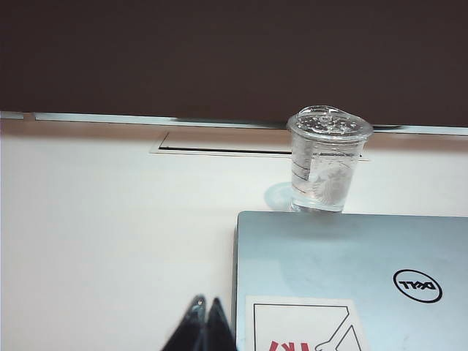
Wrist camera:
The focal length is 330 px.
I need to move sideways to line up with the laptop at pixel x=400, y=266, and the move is 6 inches right.
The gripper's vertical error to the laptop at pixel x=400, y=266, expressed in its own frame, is 6 inches down.
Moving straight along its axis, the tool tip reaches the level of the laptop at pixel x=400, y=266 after 7 inches.
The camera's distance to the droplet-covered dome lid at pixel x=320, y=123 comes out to 15 inches.
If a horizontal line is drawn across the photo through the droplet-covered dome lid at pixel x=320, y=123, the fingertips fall below it.
